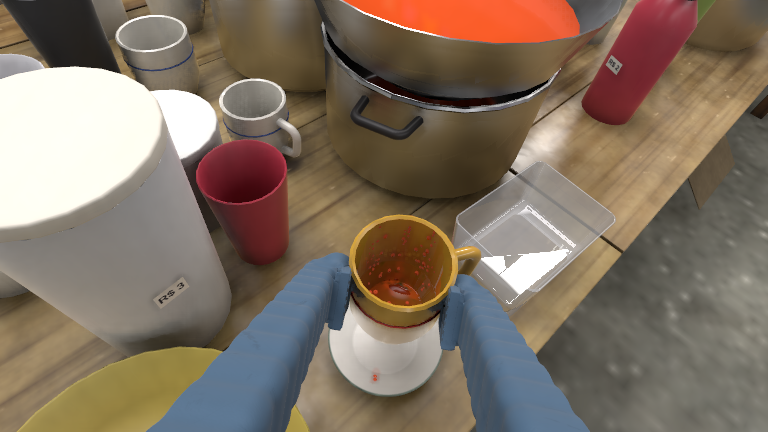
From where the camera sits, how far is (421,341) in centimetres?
40.5

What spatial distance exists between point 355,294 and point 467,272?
0.100 m

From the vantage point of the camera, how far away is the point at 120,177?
21.9 cm

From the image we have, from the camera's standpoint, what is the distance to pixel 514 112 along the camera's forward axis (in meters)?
0.427

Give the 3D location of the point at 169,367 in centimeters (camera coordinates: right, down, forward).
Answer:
(-16.6, 11.8, 32.6)

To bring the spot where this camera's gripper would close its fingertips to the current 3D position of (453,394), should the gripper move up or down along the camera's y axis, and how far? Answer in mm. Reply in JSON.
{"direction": "down", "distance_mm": 107}

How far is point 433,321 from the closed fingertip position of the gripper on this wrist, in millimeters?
37

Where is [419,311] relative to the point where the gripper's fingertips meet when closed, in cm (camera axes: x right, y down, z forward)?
(1.4, 0.3, -2.8)

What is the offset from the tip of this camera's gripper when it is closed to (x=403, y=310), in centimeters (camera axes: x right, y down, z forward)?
(0.4, 0.1, -3.0)

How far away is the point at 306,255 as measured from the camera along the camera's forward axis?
1.520 feet

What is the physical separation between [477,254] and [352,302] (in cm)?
10.0

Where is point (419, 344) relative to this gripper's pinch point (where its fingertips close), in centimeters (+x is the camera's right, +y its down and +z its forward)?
(2.6, 6.5, 10.8)

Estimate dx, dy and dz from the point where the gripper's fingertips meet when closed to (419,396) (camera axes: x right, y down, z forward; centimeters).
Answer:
(2.4, 10.7, 8.9)

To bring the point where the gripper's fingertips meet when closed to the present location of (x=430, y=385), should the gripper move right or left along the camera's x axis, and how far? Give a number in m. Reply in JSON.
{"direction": "right", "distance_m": 0.035}

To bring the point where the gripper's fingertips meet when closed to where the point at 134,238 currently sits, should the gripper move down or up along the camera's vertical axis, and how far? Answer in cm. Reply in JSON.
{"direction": "up", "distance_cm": 4.5}

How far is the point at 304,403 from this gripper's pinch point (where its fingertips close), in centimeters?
15.5

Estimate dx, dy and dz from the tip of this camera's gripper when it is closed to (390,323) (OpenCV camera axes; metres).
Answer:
(-0.004, 0.015, -0.011)

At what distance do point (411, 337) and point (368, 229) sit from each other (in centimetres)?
8.8

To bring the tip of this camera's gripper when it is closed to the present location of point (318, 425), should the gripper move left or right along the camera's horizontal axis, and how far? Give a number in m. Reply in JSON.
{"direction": "left", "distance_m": 0.065}

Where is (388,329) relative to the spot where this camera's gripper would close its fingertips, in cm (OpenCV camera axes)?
(-0.5, 2.1, -0.1)
